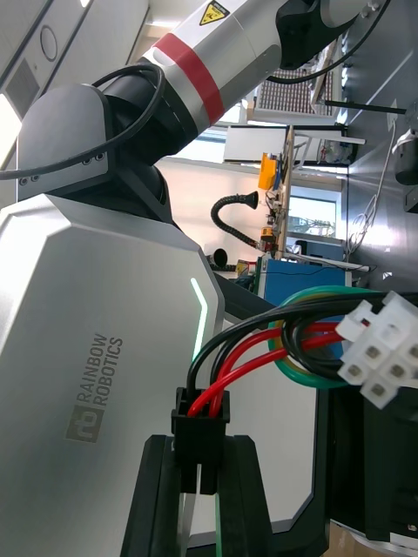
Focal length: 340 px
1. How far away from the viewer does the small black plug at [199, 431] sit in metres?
0.09 metres.
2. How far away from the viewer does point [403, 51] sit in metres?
2.50 metres.
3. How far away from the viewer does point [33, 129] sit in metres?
0.31 metres.
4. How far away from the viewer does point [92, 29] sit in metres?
3.21 metres.
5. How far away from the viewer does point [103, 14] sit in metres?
3.32 metres.
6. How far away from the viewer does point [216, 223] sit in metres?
3.42 metres.
